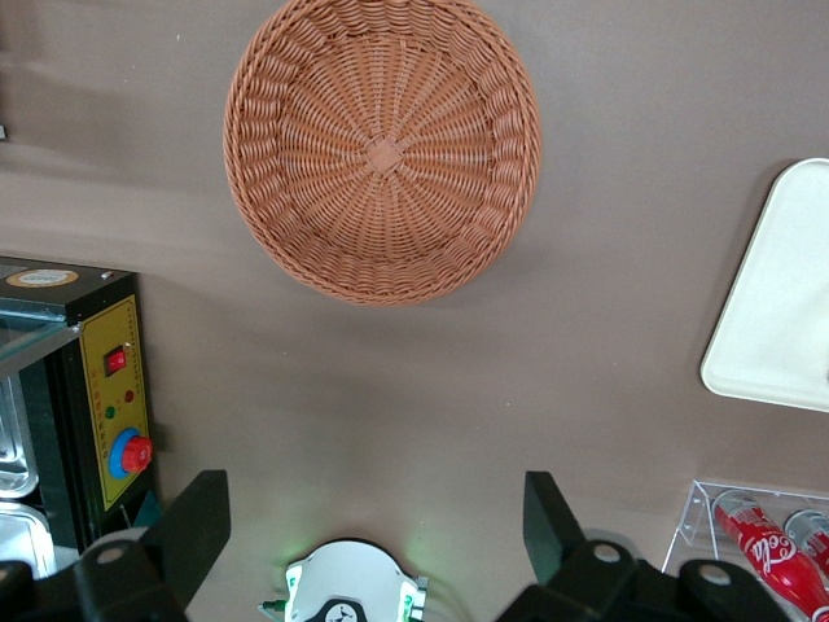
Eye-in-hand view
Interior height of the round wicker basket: 4.5 cm
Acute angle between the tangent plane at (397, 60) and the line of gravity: 87 degrees
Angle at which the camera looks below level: 69 degrees
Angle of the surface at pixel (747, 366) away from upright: 90 degrees
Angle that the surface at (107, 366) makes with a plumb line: 1 degree
